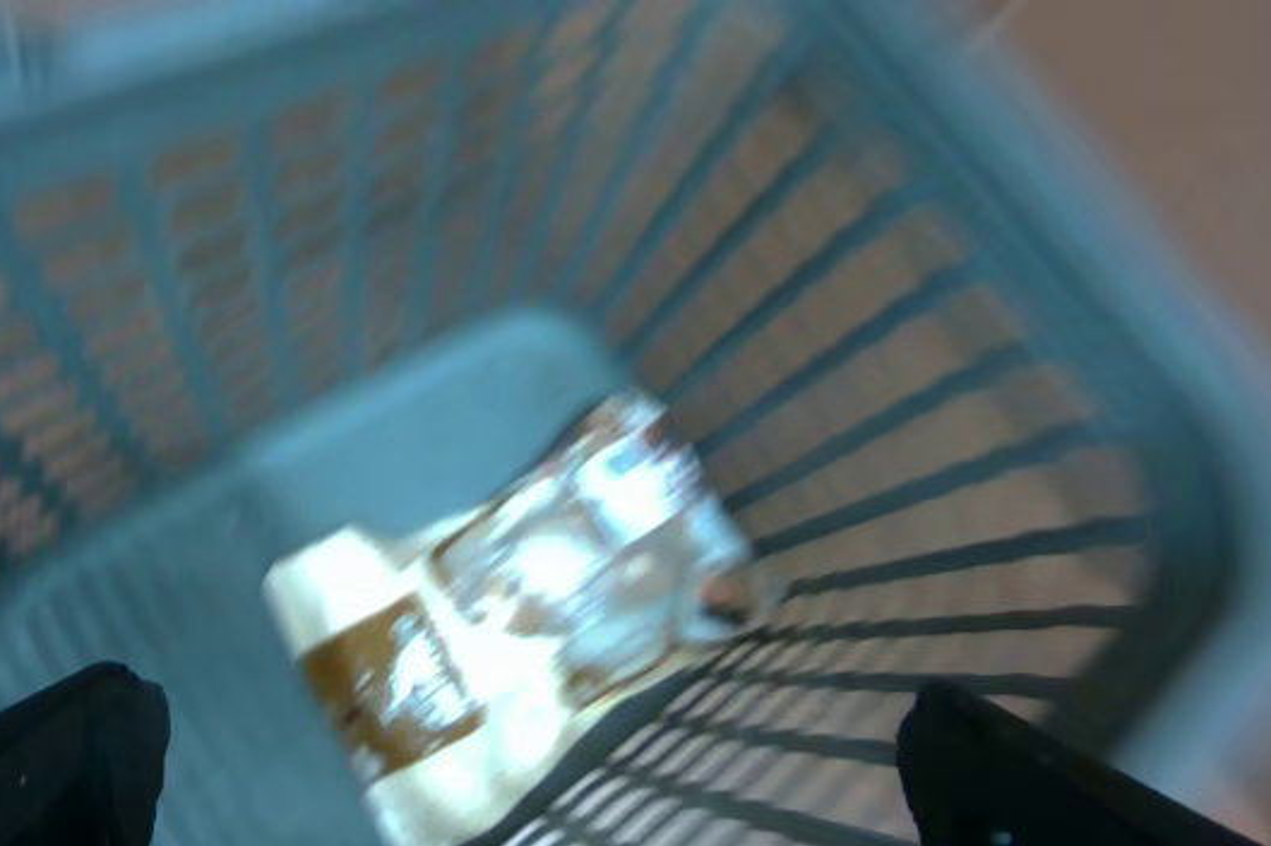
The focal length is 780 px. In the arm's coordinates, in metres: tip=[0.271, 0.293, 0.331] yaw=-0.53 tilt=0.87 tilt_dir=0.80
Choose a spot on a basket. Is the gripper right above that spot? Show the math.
Basket: pixel (200, 311)
Spot straight below the gripper: (348, 736)
Error right in the picture ≈ -0.075 m
Error up in the picture ≈ 0.142 m
Picture right, in the arm's axes = (cos(yaw), sin(yaw)) = (cos(-0.53), sin(-0.53)) = (0.863, -0.506)
Picture up, in the arm's axes = (-sin(yaw), cos(yaw)) = (0.506, 0.863)
Move = error right × picture right + error up × picture up = -0.075 × (0.863, -0.506) + 0.142 × (0.506, 0.863) = (0.007, 0.160) m
New position = tip + move = (0.271, 0.293) + (0.007, 0.160) = (0.278, 0.453) m
Length of the move = √(0.007² + 0.160²) = 0.160 m
Lined up (within 0.02 m)? 0.160 ≥ 0.02, so no
